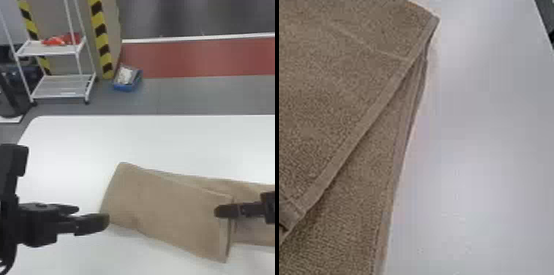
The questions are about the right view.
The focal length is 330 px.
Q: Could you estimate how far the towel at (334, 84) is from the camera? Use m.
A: 0.270 m
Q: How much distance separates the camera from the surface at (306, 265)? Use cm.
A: 18.1 cm
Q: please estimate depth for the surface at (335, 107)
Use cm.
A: 25.6 cm
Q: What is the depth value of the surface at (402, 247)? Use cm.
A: 23.1 cm
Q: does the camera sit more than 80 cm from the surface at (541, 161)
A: nope
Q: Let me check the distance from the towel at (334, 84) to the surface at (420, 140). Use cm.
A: 9.4 cm
